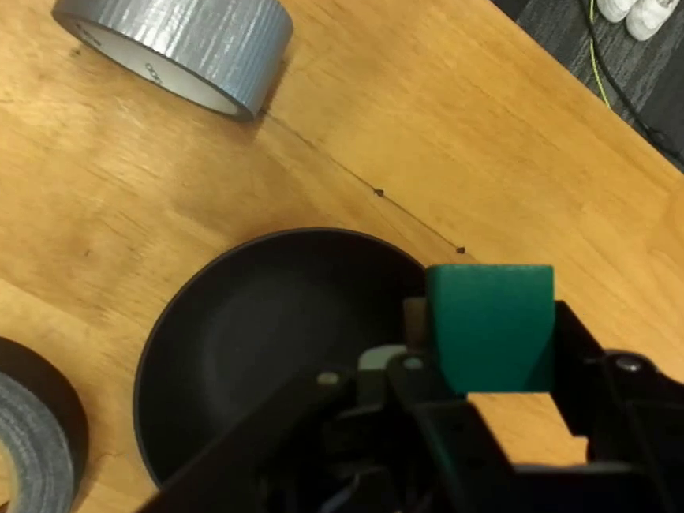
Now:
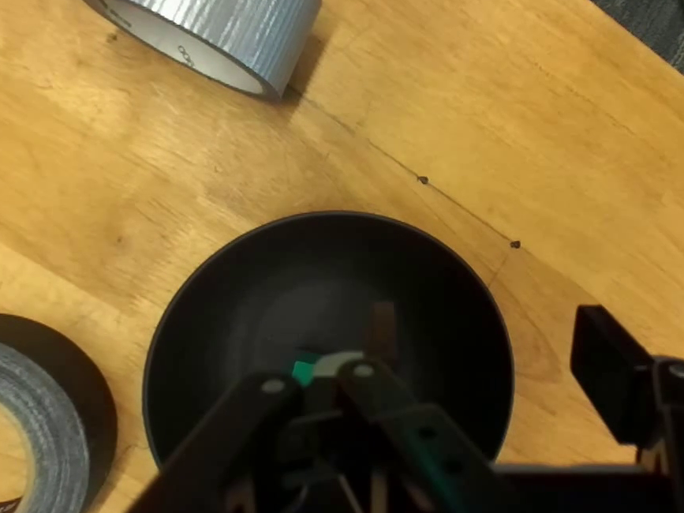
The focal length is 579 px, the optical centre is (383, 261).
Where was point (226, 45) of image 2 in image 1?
[209, 73]
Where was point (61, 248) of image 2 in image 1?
[25, 262]
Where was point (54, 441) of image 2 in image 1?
[37, 456]
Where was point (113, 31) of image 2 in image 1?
[76, 45]
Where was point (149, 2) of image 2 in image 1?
[141, 37]
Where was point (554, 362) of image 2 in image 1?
hidden
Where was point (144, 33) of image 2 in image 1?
[113, 51]
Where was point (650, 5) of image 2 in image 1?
[555, 7]
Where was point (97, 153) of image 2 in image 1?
[62, 168]
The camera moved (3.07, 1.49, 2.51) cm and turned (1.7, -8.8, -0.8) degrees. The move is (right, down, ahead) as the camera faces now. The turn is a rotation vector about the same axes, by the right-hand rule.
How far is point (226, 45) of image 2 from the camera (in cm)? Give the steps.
In image 1: (209, 73)
Lens distortion: small
Corrected for the turn = (209, 73) rotated by (-1.7, 8.8, 0.8) degrees = (306, 96)
Disparity in x = 306 − 226 = 80 px
Pixels from centre = 306 − 383 = -77 px
Depth = (focal length × move right − pixels from centre × move ahead) / disparity = (579 × 3.07 − (-77) × 2.51) / 80 = (1777.53 − (-193.27)) / 80 = 1970.8 / 80 = 24.6 cm
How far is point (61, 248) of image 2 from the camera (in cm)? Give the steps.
In image 1: (25, 262)
Lens distortion: small
Corrected for the turn = (25, 262) rotated by (-1.7, 8.8, 0.8) degrees = (138, 274)
Disparity in x = 138 − 61 = 77 px
Pixels from centre = 138 − 383 = -245 px
Depth = (focal length × move right − pixels from centre × move ahead) / disparity = (579 × 3.07 − (-245) × 2.51) / 77 = (1777.53 − (-614.95)) / 77 = 2392.48 / 77 = 31.1 cm
